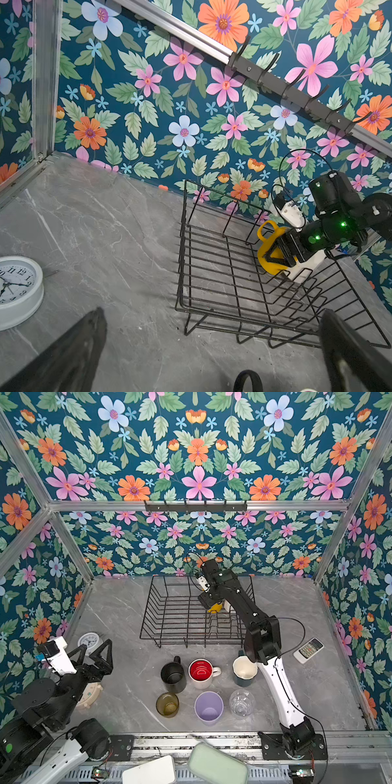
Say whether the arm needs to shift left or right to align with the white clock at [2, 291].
Left
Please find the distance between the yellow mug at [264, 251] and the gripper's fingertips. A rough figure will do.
Roughly 450 millimeters
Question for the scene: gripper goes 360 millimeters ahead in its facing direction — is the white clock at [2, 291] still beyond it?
No
